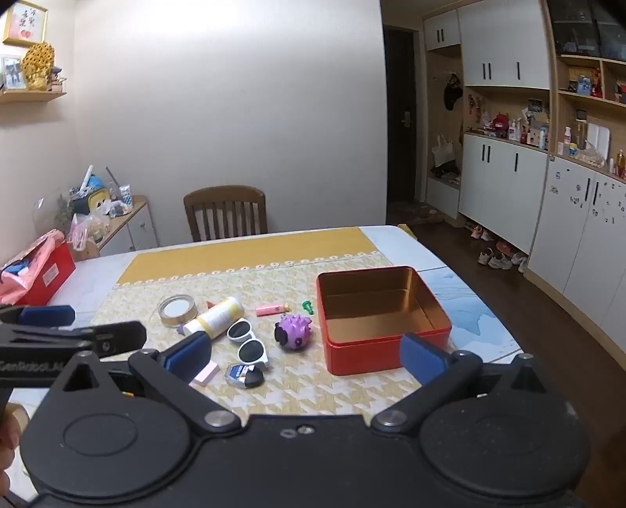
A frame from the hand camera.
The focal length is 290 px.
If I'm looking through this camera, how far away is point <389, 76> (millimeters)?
2586 mm from the camera.
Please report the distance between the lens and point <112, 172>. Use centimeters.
120 cm, roughly.
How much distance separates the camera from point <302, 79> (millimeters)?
I'd estimate 1199 mm.
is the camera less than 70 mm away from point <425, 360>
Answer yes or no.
no
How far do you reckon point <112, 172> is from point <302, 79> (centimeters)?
Somewhere around 107 cm.
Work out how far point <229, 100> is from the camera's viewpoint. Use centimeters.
Approximately 119 cm.
